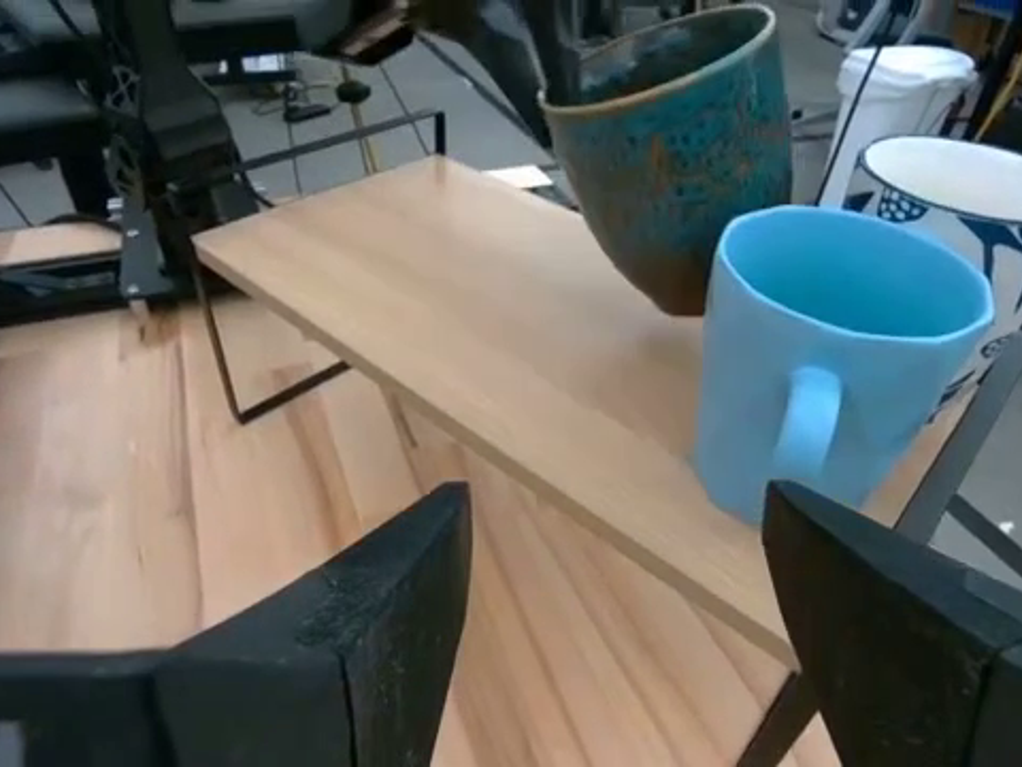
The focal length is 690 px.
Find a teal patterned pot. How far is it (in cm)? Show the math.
Position in the image: (673, 148)
Opposite edges: (577, 196), (789, 140)
Apparent span = √((789 - 577)² + (196 - 140)²) = 219 px
True span ≈ 8.9 cm
Depth = focal length × true span / apparent span = 690 × 8.9 / 219 = 28.0 cm
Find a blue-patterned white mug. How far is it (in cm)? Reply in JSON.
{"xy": [1008, 209], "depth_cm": 24.2}
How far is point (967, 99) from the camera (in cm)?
247.3
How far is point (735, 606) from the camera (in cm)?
23.8
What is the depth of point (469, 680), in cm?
36.0
